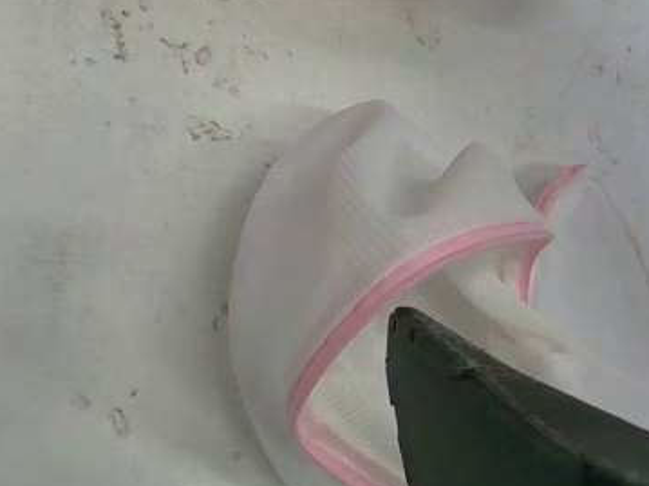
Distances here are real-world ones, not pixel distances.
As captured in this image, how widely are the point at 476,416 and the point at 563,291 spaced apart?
0.324 meters

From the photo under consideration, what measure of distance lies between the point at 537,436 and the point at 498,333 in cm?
24.8

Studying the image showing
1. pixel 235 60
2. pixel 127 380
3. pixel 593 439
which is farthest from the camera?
pixel 235 60

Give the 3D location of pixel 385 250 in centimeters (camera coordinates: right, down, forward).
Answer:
(1.5, 0.2, 21.2)

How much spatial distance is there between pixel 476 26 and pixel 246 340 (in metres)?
0.260

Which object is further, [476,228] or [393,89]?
[393,89]

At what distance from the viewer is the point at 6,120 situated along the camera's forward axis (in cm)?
26.6

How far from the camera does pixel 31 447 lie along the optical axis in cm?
25.4

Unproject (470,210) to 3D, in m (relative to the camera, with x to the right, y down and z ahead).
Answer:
(0.040, -0.009, 0.230)

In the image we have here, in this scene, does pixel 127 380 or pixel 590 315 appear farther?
pixel 590 315

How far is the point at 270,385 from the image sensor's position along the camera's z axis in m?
0.246

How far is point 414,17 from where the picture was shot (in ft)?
1.357

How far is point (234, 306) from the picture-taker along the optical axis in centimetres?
27.9

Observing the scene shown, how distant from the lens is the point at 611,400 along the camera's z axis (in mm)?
403

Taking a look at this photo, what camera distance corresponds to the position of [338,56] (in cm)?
37.5

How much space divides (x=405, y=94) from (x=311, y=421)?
204 mm

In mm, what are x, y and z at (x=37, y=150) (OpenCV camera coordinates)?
(-104, -33, 271)

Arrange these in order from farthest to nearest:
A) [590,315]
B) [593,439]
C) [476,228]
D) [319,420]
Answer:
[590,315]
[319,420]
[476,228]
[593,439]

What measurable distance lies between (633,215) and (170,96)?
0.322 meters

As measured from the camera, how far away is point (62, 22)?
28.5 centimetres

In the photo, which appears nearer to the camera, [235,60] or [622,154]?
[235,60]

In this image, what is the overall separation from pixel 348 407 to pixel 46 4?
183 mm

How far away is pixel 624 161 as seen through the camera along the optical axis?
0.515m
